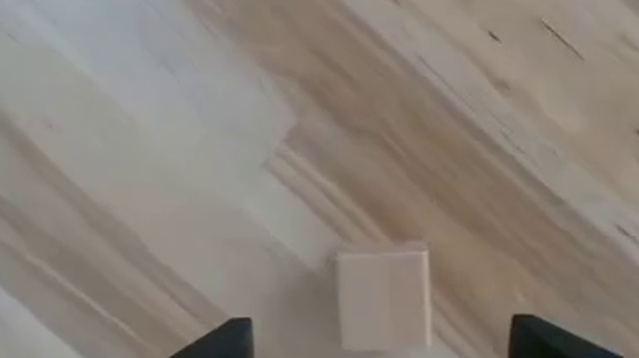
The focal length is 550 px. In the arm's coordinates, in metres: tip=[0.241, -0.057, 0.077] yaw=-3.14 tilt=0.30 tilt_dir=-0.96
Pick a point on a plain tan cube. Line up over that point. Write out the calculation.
Plain tan cube: at (383, 270)
Spot straight below the gripper: (404, 282)
Gap right in the picture: about -0.007 m
Gap up in the picture: about 0.004 m
Picture right, in the arm's axes = (cos(yaw), sin(yaw)) = (cos(-3.14), sin(-3.14)) = (-1.000, -0.002)
Picture up, in the arm's axes = (-sin(yaw), cos(yaw)) = (0.002, -1.000)
Move = gap right * picture right + gap up * picture up = -0.007 * (-1.000, -0.002) + 0.004 * (0.002, -1.000) = (0.007, -0.004) m
New position = tip + move = (0.241, -0.057) + (0.007, -0.004) = (0.248, -0.061) m
Length of the move = sqrt(0.007^2 + (-0.004)^2) = 0.008 m
Lined up to begin with (within 0.02 m)? 0.008 < 0.02, so yes
